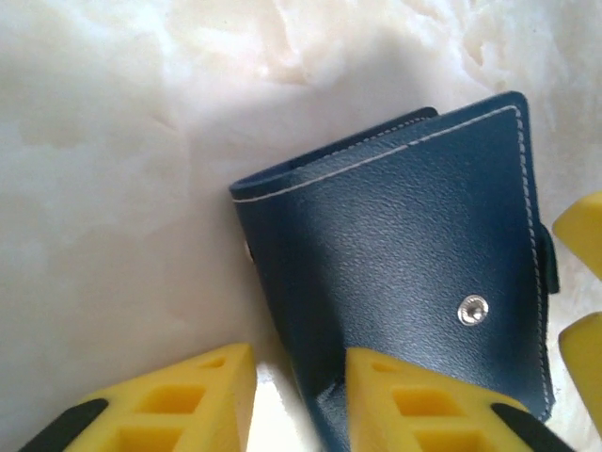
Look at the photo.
Next, the distance between the spot at pixel <40, 146> and the spot at pixel <120, 97>. Measure in centimetres. A rough figure will do.
The distance of the spot at pixel <40, 146> from the spot at pixel <120, 97> is about 2 cm.
Distance of the spot at pixel <120, 97> from the lens? Measure in centimetres. A rough figure will do.
Looking through the camera, the spot at pixel <120, 97> is about 7 cm away.
How far is the spot at pixel <272, 50> from me, looking through this camera? Measure in centimetres. A rough figure will do.
The depth of the spot at pixel <272, 50> is 9 cm.
Using depth, how far is the spot at pixel <189, 99> from the spot at pixel <255, 156>? Measure in centimetres. A rough figure will do.
The distance separating the spot at pixel <189, 99> and the spot at pixel <255, 156> is roughly 2 cm.
How far is the spot at pixel <514, 224> located from the spot at pixel <20, 127>? Measure in centimetres. A rough figure will do.
Taking depth into account, the spot at pixel <514, 224> and the spot at pixel <20, 127> are 11 cm apart.
From where the camera stands, is the spot at pixel <40, 146> or the spot at pixel <514, 224> closer?
Of the spot at pixel <40, 146> and the spot at pixel <514, 224>, the lower depth value goes to the spot at pixel <40, 146>.
